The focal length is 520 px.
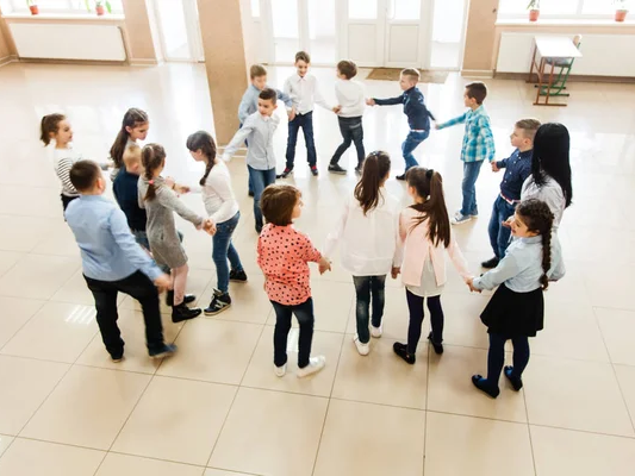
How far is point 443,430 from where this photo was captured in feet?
9.39

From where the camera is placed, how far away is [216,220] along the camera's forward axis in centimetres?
332

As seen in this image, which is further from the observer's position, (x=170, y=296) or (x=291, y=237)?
(x=170, y=296)

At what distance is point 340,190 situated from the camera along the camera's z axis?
17.5ft

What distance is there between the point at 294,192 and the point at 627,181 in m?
4.30

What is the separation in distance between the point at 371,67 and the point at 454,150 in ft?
12.4

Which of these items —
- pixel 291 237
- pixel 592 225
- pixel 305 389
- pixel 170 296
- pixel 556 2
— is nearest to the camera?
pixel 291 237

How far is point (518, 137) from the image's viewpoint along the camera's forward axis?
11.1ft

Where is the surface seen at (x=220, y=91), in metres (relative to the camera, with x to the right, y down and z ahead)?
(-1.09, -1.66, 5.86)

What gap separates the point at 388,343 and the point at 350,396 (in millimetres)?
518

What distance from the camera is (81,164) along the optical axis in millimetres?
2736

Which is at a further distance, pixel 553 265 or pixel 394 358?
pixel 394 358

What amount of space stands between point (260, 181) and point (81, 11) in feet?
26.1

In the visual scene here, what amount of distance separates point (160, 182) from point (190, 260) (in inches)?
51.9

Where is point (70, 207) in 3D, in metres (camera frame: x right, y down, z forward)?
(-1.34, -0.16, 2.83)

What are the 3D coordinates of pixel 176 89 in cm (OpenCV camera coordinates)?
(-231, -244, 854)

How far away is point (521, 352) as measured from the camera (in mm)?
2905

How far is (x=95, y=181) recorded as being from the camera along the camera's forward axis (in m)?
2.77

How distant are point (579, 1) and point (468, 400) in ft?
25.8

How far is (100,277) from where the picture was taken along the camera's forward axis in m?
2.97

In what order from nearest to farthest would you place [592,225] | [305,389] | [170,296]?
[305,389] < [170,296] < [592,225]

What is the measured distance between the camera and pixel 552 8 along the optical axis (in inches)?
335

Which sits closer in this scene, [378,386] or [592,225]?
[378,386]
